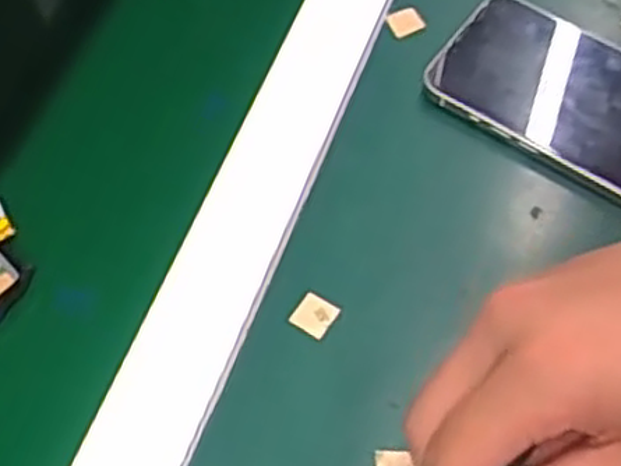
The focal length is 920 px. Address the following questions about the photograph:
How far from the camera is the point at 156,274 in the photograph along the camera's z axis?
0.55m

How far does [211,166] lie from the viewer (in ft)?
1.75

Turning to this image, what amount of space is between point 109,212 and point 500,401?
1.059ft

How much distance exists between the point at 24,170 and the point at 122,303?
0.316 feet

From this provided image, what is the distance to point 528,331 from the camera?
0.28 metres

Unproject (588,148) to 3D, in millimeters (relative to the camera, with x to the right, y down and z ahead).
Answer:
(120, -37, 404)

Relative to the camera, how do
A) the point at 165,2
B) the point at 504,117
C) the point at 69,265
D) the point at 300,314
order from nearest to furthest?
the point at 300,314 → the point at 504,117 → the point at 165,2 → the point at 69,265

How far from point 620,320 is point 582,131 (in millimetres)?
154

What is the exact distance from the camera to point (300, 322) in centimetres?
37.7

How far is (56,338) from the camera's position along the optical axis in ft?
1.80

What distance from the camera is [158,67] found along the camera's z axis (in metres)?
0.51

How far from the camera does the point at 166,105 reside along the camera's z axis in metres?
0.52

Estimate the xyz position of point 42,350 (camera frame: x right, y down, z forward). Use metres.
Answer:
(-0.160, 0.070, 0.548)

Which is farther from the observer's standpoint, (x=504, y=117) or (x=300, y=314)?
(x=504, y=117)

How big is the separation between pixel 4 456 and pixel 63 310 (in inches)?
3.48

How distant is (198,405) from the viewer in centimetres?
67.9

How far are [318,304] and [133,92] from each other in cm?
20.2

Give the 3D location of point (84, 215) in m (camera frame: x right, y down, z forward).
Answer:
(-0.133, -0.010, 0.536)

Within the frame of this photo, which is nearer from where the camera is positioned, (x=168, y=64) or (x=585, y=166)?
(x=585, y=166)

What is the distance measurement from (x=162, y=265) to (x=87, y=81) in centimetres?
11.6

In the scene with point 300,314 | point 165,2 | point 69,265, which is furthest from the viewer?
point 69,265

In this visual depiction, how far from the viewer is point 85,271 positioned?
54.3 cm

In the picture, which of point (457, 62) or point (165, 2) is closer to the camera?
point (457, 62)
